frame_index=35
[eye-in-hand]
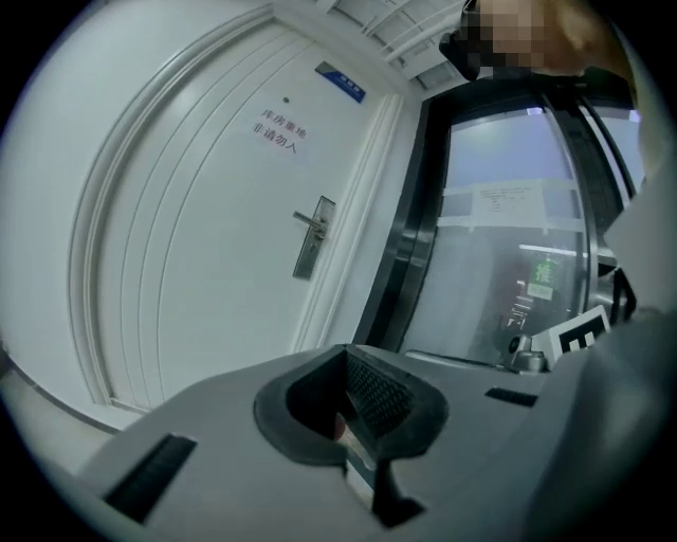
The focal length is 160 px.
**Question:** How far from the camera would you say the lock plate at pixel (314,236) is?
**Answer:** 600 millimeters

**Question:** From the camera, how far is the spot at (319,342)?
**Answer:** 630 millimeters

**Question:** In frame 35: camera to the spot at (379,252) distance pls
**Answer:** 759 millimeters

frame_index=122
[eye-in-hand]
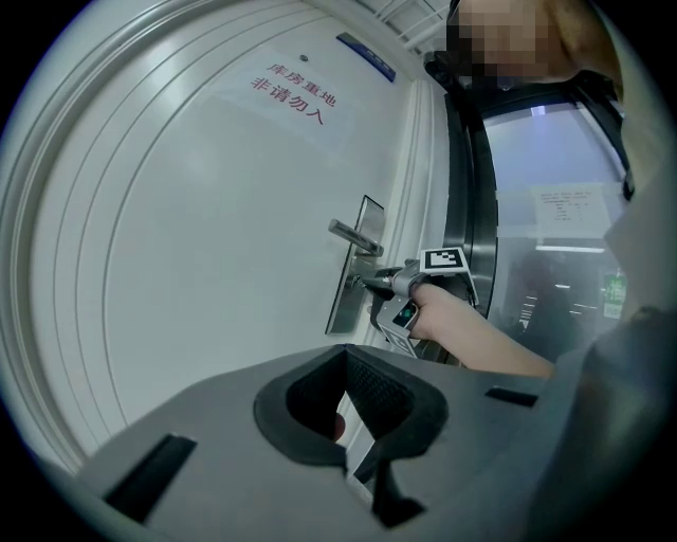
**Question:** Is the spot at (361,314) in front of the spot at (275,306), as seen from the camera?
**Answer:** no

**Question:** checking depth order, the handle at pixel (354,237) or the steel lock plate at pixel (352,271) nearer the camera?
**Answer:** the handle

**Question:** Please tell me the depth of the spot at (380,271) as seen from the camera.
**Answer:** 276 millimeters

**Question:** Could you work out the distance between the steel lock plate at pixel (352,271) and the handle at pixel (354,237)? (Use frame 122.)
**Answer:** 90 millimeters

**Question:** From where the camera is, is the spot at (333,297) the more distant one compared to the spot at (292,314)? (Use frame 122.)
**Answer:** yes

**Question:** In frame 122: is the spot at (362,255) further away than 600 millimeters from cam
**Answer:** no

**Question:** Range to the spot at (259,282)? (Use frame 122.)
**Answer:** 255 millimeters

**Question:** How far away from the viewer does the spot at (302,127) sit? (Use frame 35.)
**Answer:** 502 millimeters

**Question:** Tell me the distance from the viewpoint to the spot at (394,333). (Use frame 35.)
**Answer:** 729 millimeters

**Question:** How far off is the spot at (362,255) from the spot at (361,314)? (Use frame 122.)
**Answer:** 141 millimeters

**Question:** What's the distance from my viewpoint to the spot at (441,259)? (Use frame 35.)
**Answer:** 665 millimeters

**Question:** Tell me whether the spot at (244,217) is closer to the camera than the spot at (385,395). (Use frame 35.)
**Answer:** no

